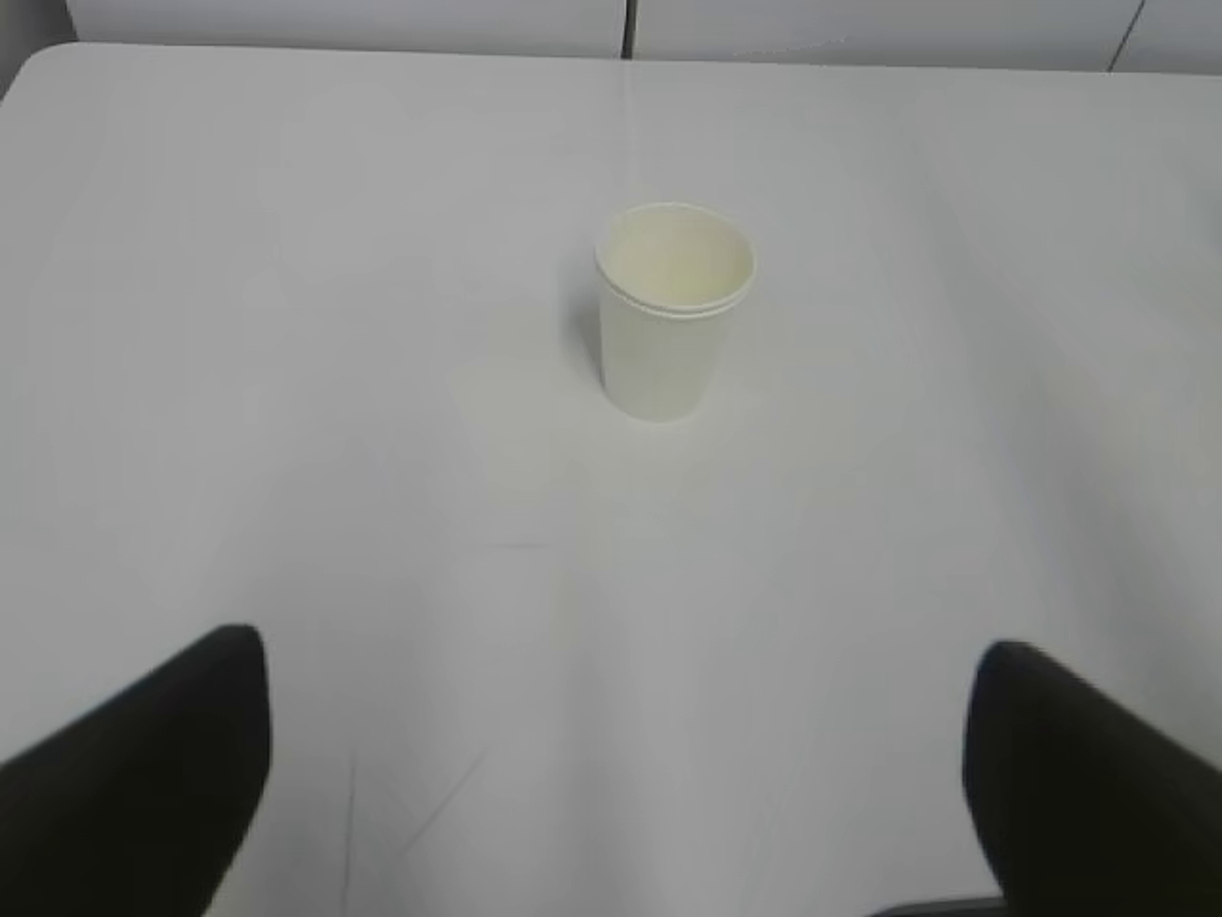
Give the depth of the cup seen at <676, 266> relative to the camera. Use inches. About 17.4 in
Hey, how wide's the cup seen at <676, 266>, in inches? About 2.3 in
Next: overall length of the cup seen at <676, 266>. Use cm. About 9.7 cm
